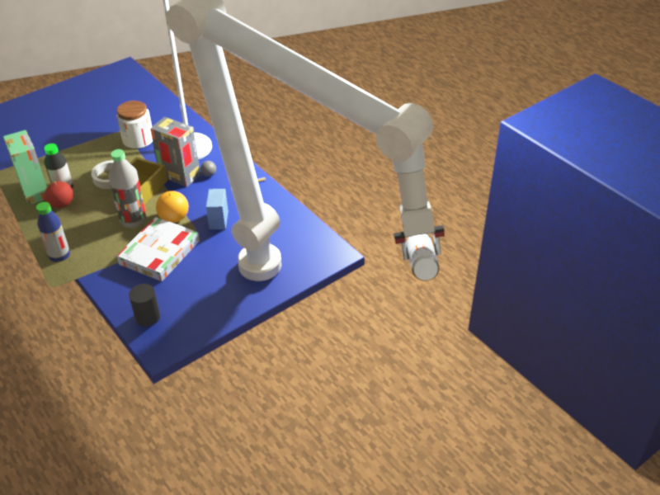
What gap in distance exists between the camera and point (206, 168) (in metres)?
2.165

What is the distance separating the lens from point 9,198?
2.141m

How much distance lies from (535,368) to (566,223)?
0.626 metres

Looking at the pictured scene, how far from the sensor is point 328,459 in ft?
8.306

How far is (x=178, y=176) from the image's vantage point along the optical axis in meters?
2.154

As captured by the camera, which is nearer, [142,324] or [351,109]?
[351,109]

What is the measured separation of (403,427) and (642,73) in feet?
8.254

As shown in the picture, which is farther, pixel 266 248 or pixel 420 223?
pixel 266 248

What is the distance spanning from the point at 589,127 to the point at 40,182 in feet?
4.880

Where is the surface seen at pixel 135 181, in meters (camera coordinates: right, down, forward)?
(-0.474, -0.162, 1.976)

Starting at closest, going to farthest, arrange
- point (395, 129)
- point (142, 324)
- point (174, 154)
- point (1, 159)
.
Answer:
point (395, 129) < point (142, 324) < point (174, 154) < point (1, 159)

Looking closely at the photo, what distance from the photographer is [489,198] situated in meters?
2.476

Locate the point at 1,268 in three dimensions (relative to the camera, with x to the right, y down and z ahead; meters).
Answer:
(-1.285, 0.082, 3.167)

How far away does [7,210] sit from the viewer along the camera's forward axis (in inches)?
134.59

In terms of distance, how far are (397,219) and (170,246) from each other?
1.542 metres

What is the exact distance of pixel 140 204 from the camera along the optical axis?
2.025 m

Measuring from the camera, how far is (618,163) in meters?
2.135

